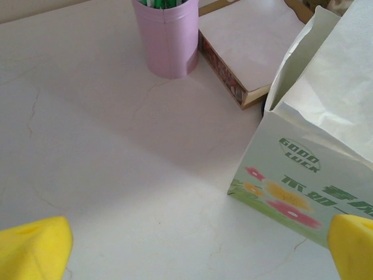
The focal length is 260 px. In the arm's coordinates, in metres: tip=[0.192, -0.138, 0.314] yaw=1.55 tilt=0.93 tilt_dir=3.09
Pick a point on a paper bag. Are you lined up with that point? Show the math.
Paper bag: pixel (351, 108)
Spot straight below the gripper: (193, 257)
Offset right in the image: about 0.105 m
Offset up in the image: about 0.081 m
Image right, in the arm's axes = (cos(yaw), sin(yaw)) = (cos(1.55), sin(1.55)) = (0.021, 1.000)
Image up, in the arm's axes = (-sin(yaw), cos(yaw)) = (-1.000, 0.021)
Move = offset right * image right + offset up * image up = 0.105 * (0.021, 1.000) + 0.081 * (-1.000, 0.021) = (-0.079, 0.107) m
Target = tip + move = (0.192, -0.138) + (-0.079, 0.107) = (0.113, -0.031) m
Distance to move = sqrt((-0.079)^2 + 0.107^2) = 0.133 m
Lined up (within 0.02 m)? 0.133 >= 0.02, so no
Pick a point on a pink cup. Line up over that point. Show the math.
Pink cup: pixel (167, 33)
Spot straight below the gripper: (193, 257)
Offset right in the image: about -0.039 m
Offset up in the image: about 0.307 m
Image right, in the arm's axes = (cos(yaw), sin(yaw)) = (cos(1.55), sin(1.55)) = (0.021, 1.000)
Image up, in the arm's axes = (-sin(yaw), cos(yaw)) = (-1.000, 0.021)
Move = offset right * image right + offset up * image up = -0.039 * (0.021, 1.000) + 0.307 * (-1.000, 0.021) = (-0.308, -0.033) m
Target = tip + move = (0.192, -0.138) + (-0.308, -0.033) = (-0.116, -0.171) m
Distance to move = sqrt((-0.308)^2 + (-0.033)^2) = 0.310 m
Lined up to begin with (within 0.02 m)? 0.310 >= 0.02, so no
